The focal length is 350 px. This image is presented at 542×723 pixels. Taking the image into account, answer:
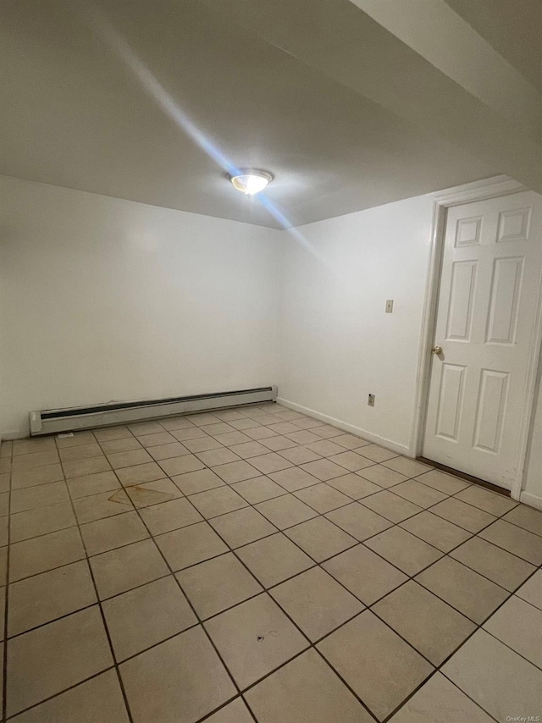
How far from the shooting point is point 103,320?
3299mm

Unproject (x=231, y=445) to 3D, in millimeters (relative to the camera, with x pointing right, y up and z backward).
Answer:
(-344, -737, -3072)

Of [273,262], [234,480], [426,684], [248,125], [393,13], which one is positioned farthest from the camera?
[273,262]

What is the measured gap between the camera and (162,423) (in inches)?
141

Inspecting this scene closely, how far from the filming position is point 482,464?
255 centimetres

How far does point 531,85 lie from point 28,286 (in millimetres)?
3448

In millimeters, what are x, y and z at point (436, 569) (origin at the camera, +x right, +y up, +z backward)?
(786, -987, -1669)

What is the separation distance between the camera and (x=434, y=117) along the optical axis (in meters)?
1.21

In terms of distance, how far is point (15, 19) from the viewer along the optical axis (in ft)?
3.98

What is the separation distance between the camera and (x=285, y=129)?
1.86m

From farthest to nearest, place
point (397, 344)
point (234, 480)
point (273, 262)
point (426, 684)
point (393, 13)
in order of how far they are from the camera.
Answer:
point (273, 262) → point (397, 344) → point (234, 480) → point (426, 684) → point (393, 13)

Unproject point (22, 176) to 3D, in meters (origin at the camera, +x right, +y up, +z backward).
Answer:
(-1.94, 1.44, -2.74)

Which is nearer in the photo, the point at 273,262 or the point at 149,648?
the point at 149,648

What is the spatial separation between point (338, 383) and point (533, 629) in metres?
2.42

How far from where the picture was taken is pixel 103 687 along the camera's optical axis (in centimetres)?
110

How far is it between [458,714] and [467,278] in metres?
2.41

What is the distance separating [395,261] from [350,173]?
2.93 ft

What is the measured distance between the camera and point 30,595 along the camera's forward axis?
143 cm

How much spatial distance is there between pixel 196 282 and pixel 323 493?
252cm

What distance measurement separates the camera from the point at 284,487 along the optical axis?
2383 millimetres

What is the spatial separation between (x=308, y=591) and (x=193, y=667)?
0.54 metres

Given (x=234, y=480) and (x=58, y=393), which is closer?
(x=234, y=480)

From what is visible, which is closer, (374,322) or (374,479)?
(374,479)
